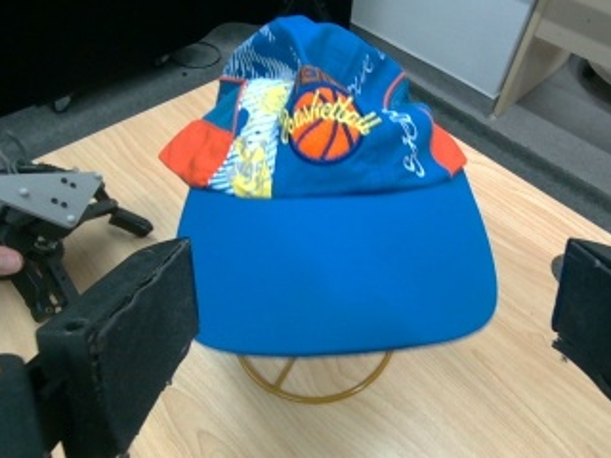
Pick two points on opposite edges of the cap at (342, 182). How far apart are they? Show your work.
Physical size ≈ 15.1 cm
Edges: (182, 215), (465, 158)
Apparent size = sqrt((465 - 182)^2 + (215 - 158)^2) = 289 px
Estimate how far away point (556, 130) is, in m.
1.524
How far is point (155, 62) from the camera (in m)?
1.648
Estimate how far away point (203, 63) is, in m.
1.694
